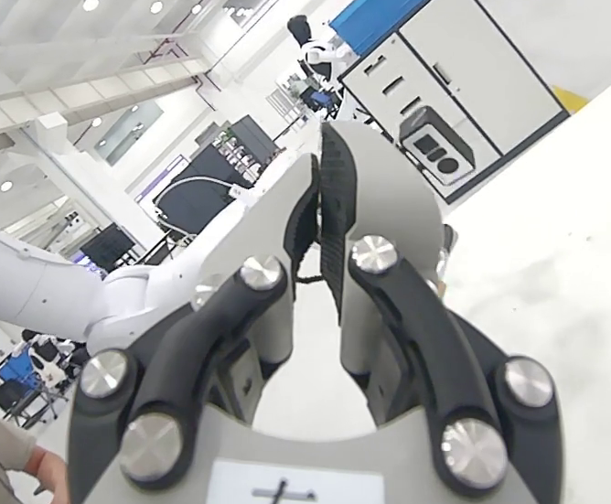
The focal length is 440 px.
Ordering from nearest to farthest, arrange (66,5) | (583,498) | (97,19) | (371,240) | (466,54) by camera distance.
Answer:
(371,240) < (583,498) < (466,54) < (66,5) < (97,19)

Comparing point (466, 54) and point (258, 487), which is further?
point (466, 54)

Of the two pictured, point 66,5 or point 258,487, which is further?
point 66,5

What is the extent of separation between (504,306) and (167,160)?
5.72m

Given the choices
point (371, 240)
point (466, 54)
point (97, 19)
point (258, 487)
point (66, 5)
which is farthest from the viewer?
point (97, 19)

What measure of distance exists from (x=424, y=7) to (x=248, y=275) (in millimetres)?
1765

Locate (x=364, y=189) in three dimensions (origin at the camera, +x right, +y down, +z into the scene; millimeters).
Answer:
(14, -14, 97)

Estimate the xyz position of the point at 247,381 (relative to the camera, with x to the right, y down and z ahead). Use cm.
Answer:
(-1.1, 2.4, 9.1)

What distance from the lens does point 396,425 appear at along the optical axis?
0.228 ft

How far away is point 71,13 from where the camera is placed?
4.23 meters

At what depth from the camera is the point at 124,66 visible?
5.65 meters

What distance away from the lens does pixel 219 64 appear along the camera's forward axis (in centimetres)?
547.1

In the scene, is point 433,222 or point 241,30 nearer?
point 433,222

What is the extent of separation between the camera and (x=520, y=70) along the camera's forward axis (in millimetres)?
1602

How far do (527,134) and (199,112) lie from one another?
4.69 metres

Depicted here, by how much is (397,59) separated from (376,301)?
5.677 feet

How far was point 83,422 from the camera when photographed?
0.231ft

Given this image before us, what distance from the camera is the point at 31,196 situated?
5254mm

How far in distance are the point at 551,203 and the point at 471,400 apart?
0.48 m

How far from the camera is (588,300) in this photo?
355mm

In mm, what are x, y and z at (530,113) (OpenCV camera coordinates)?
(915, -550, 1681)

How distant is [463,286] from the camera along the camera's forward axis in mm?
501

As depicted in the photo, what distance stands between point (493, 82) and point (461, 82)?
0.13m
